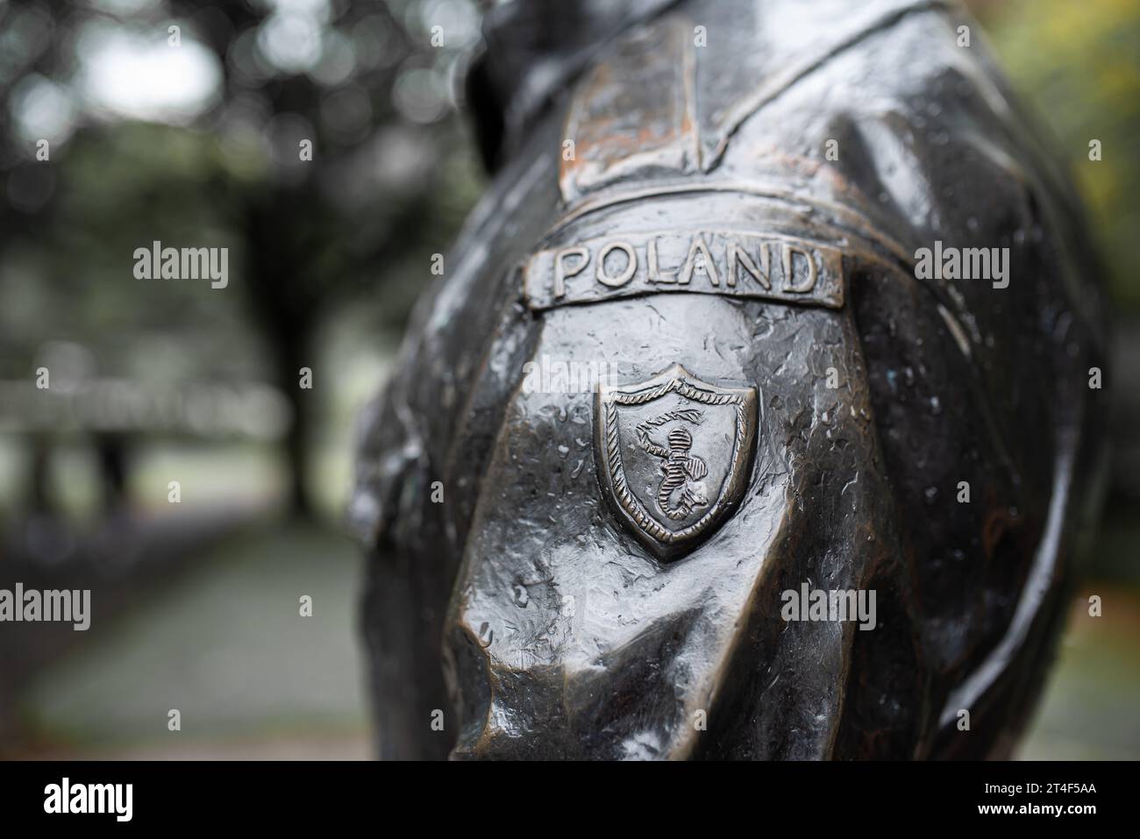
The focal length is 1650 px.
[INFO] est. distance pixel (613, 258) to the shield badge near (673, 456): 0.091 m
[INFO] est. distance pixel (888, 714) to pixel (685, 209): 0.226 m
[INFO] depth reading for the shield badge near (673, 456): 0.644 m
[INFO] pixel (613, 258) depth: 0.679 m
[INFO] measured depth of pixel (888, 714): 0.681 m
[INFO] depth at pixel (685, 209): 0.693 m
